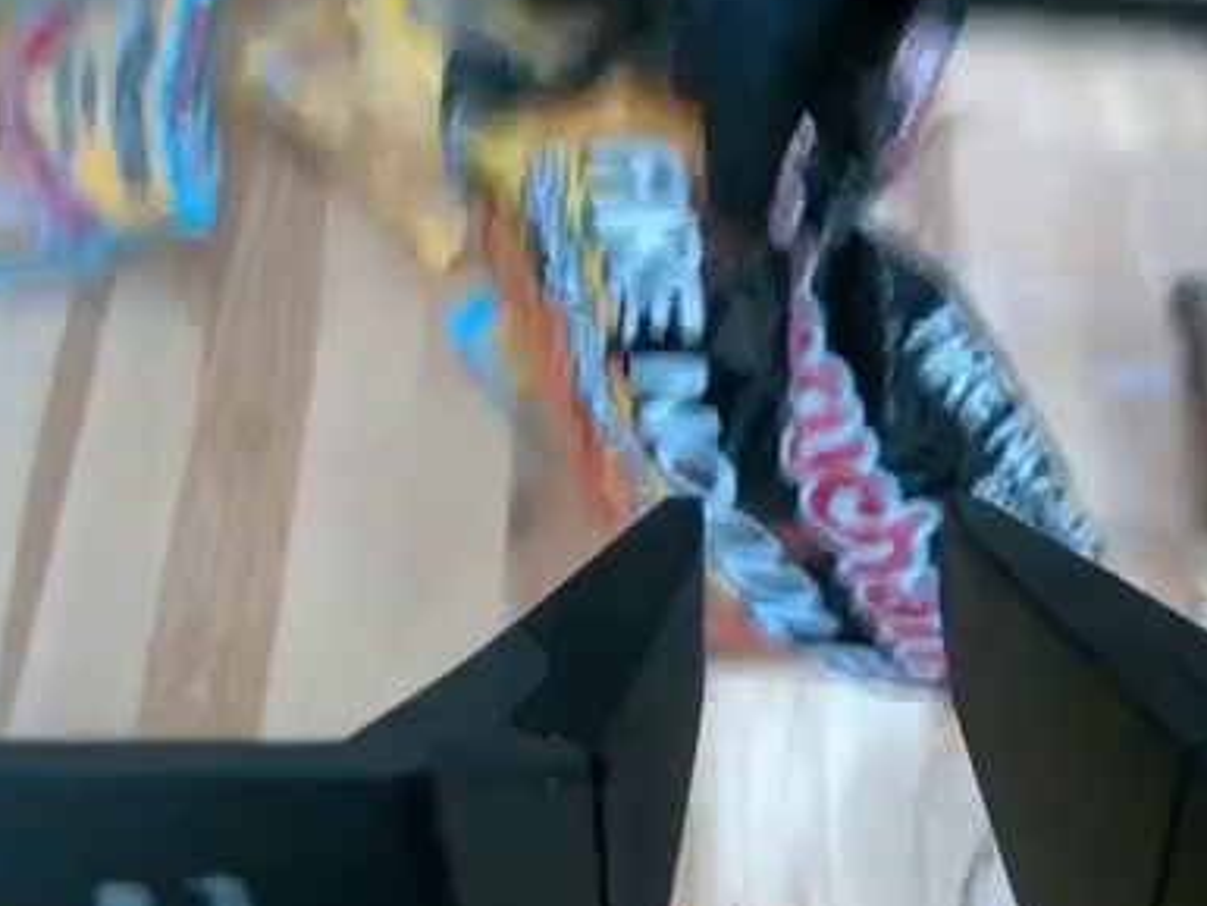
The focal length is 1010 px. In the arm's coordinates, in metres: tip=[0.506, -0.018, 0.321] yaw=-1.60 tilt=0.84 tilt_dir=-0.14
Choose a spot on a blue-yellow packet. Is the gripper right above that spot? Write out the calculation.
Blue-yellow packet: pixel (76, 98)
Spot straight below the gripper: (650, 788)
Error right in the picture ≈ -0.252 m
Error up in the picture ≈ 0.254 m
Picture right, in the arm's axes = (cos(yaw), sin(yaw)) = (cos(-1.60), sin(-1.60)) = (-0.029, -1.000)
Picture up, in the arm's axes = (-sin(yaw), cos(yaw)) = (1.000, -0.029)
Move = error right × picture right + error up × picture up = -0.252 × (-0.029, -1.000) + 0.254 × (1.000, -0.029) = (0.261, 0.245) m
Goal = tip + move = (0.506, -0.018) + (0.261, 0.245) = (0.767, 0.227) m
Distance to move = √(0.261² + 0.245²) = 0.358 m
Lined up (within 0.02 m)? 0.358 ≥ 0.02, so no
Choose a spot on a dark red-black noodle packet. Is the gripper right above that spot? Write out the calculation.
Dark red-black noodle packet: pixel (891, 471)
Spot straight below the gripper: (650, 788)
Error right in the picture ≈ 0.024 m
Error up in the picture ≈ 0.029 m
Picture right, in the arm's axes = (cos(yaw), sin(yaw)) = (cos(-1.60), sin(-1.60)) = (-0.029, -1.000)
Picture up, in the arm's axes = (-sin(yaw), cos(yaw)) = (1.000, -0.029)
Move = error right × picture right + error up × picture up = 0.024 × (-0.029, -1.000) + 0.029 × (1.000, -0.029) = (0.028, -0.025) m
Goal = tip + move = (0.506, -0.018) + (0.028, -0.025) = (0.534, -0.043) m
Distance to move = √(0.028² + (-0.025)²) = 0.038 m
Lined up (within 0.02 m)? 0.038 ≥ 0.02, so no
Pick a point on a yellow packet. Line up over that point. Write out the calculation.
Yellow packet: pixel (377, 32)
Spot straight below the gripper: (650, 788)
Error right in the picture ≈ -0.142 m
Error up in the picture ≈ 0.317 m
Picture right, in the arm's axes = (cos(yaw), sin(yaw)) = (cos(-1.60), sin(-1.60)) = (-0.029, -1.000)
Picture up, in the arm's axes = (-sin(yaw), cos(yaw)) = (1.000, -0.029)
Move = error right × picture right + error up × picture up = -0.142 × (-0.029, -1.000) + 0.317 × (1.000, -0.029) = (0.321, 0.133) m
Goal = tip + move = (0.506, -0.018) + (0.321, 0.133) = (0.827, 0.115) m
Distance to move = √(0.321² + 0.133²) = 0.347 m
Lined up before moving (within 0.02 m)? 0.347 ≥ 0.02, so no
